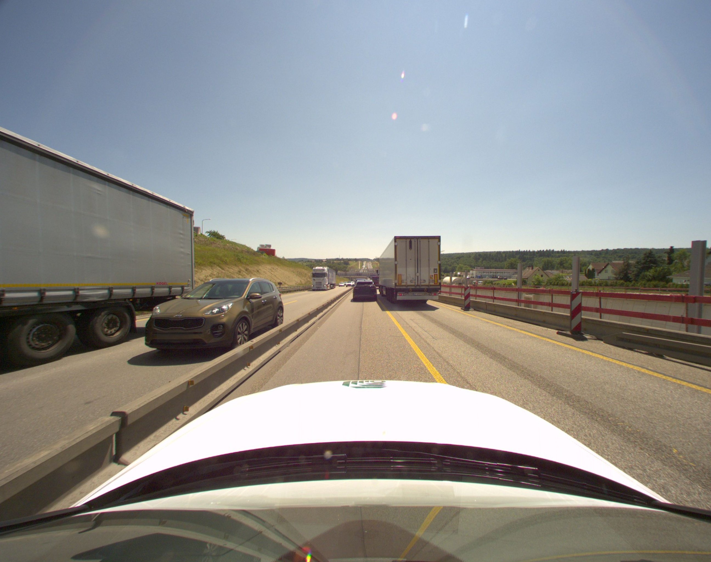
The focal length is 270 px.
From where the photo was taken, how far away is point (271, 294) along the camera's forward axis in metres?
7.49

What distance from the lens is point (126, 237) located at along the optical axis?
6.64 m

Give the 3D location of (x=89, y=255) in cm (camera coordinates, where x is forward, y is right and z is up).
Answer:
(576, -588, 50)

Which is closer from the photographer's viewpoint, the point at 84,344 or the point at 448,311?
the point at 84,344

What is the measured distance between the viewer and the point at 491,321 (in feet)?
31.2

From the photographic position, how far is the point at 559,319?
8047 millimetres

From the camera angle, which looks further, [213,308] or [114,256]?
[114,256]

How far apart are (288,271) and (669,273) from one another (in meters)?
88.2

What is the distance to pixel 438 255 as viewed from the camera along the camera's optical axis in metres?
16.5

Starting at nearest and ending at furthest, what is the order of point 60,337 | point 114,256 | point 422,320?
1. point 60,337
2. point 114,256
3. point 422,320

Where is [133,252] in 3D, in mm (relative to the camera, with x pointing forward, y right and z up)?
(6857, -5839, 679)

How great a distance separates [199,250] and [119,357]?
16.6 feet

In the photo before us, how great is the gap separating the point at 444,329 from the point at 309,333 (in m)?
4.02

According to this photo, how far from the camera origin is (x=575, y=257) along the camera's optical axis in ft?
45.5

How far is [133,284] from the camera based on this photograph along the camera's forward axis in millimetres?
6860

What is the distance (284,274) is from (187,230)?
51479mm

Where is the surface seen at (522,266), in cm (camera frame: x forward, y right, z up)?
(1884, 1146, 92)

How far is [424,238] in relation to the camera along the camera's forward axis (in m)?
14.6

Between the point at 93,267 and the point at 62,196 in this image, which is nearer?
the point at 62,196

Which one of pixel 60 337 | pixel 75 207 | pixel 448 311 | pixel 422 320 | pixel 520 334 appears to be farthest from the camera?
pixel 448 311

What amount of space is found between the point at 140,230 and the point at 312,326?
17.7 feet

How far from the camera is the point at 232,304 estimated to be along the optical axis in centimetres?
614

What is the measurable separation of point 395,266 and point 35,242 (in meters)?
12.6
